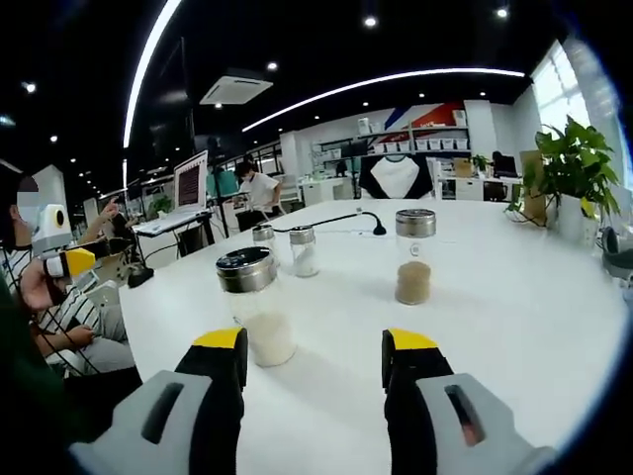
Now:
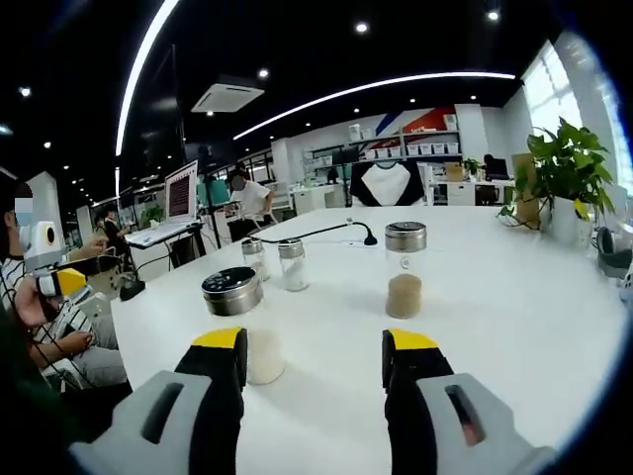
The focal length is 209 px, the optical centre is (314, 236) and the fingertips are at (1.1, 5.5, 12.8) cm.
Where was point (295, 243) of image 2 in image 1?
[306, 230]
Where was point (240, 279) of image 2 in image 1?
[254, 258]
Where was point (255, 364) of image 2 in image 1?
[265, 346]
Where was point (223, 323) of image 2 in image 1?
[234, 301]
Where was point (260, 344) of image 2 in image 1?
[271, 327]
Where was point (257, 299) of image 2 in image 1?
[271, 277]
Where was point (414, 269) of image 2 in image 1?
[424, 256]
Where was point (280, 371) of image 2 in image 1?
[290, 354]
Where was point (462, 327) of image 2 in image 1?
[469, 316]
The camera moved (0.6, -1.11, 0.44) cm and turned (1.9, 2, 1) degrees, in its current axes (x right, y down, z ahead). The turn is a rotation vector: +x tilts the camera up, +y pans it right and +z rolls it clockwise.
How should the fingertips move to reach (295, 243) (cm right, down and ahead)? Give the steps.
In image 1: (306, 230)
Lens distortion: small
With the camera's turn undone = (306, 230) rotated by (-1.9, -2, -1) degrees = (299, 237)
Disparity in y = 237 - 243 = -6 px, too small to triangulate
Depth ~ 35.8 cm
Right of the camera = (x - centre x) * depth / focal length = (295 - 314) * 35.8 / 209 = -3.3 cm
Down from the camera = (y - centre y) * depth / focal length = (243 - 236) * 35.8 / 209 = 1.2 cm
From the fingertips = (right, down, depth) - fingertips = (-3.3, 1.2, 35.8) - (1.1, 5.5, 12.8) = (-4.4, -4.3, 23.0) cm
Between the fingers? no
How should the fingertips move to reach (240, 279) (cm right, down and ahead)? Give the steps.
In image 1: (254, 258)
Lens distortion: too large to triangulate
Depth ~ 16.4 cm
Right of the camera ~ -6.2 cm
Down from the camera ~ 3.6 cm
From the fingertips = (right, down, depth) - fingertips = (-6.2, 3.6, 16.4) - (1.1, 5.5, 12.8) = (-7.3, -1.9, 3.6) cm
Between the fingers? no
